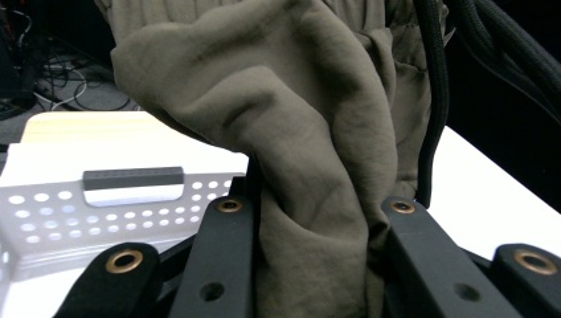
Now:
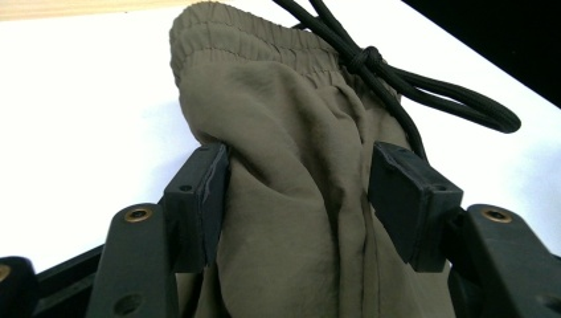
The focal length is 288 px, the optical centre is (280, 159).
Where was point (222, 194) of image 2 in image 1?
on the gripper
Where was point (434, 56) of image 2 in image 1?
[481, 176]
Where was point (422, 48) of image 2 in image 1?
[473, 169]
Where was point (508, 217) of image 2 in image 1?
on the gripper
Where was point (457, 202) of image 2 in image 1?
on the gripper
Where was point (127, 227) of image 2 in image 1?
on the gripper
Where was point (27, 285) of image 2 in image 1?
on the gripper
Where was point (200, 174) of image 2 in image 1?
on the gripper
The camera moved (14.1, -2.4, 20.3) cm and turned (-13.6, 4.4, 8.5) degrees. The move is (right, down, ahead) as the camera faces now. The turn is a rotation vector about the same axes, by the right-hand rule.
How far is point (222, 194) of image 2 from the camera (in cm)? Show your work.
In image 1: it moves with the camera, so can't triangulate
Depth: about 9.1 cm
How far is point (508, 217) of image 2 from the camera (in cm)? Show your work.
In image 1: it moves with the camera, so can't triangulate
Depth: about 6.5 cm
